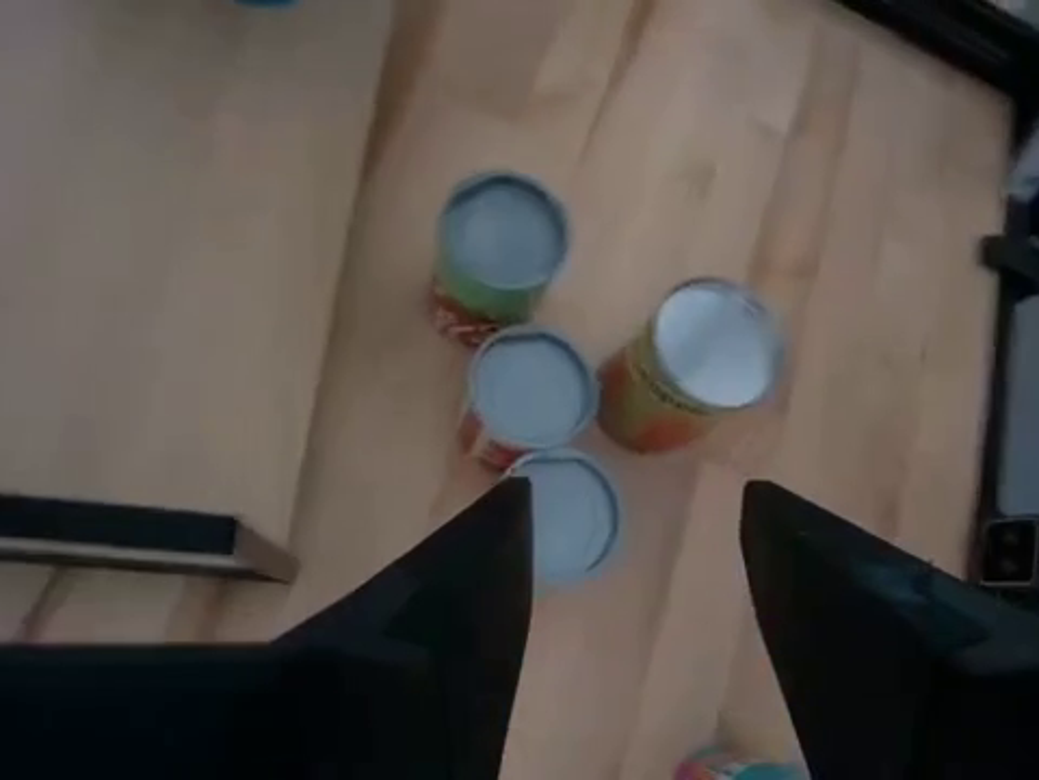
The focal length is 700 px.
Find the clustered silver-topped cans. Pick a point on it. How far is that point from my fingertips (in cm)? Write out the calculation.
Where the fingertips would meet: pixel (649, 519), depth ≈ 11.0 cm
Clustered silver-topped cans: pixel (529, 391), depth ≈ 35.0 cm
Forward = object depth − fingertip depth = 35.0 − 11.0 = 24.0 cm
Right of the fingertips ≈ -3.8 cm
Down from the fingertips ≈ -2.2 cm
Distance = √(forward² + right² + down²) = √(24.0² + (-3.8)² + (-2.2)²) = 24.4 cm
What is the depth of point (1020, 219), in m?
0.575
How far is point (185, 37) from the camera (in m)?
0.359
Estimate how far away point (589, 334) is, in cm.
42.7
